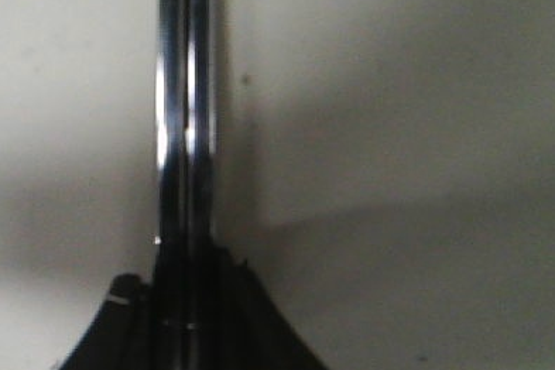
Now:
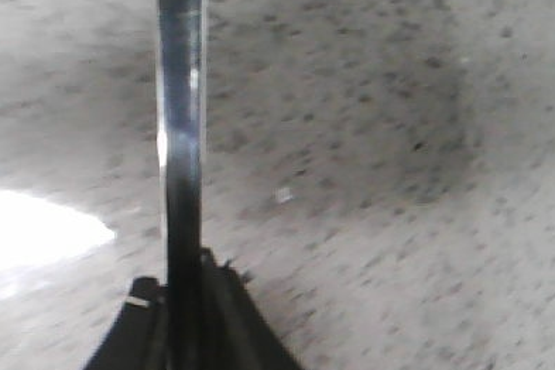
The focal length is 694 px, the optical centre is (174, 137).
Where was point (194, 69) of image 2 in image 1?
moved
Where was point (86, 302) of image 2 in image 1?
out of view
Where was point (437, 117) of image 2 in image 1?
out of view
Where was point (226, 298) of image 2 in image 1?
on the gripper
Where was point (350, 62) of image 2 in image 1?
out of view
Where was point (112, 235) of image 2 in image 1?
out of view
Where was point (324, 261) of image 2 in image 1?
out of view
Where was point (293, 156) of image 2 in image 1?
out of view
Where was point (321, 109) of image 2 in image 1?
out of view
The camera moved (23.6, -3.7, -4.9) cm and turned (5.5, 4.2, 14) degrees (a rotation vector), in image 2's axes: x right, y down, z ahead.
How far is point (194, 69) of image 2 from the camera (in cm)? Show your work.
Same point in image 1: it moved, so can't triangulate
Estimated depth: about 11.1 cm
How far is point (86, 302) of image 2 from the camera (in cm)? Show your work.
Same point in image 1: out of view, so can't triangulate
Estimated depth: about 17.9 cm
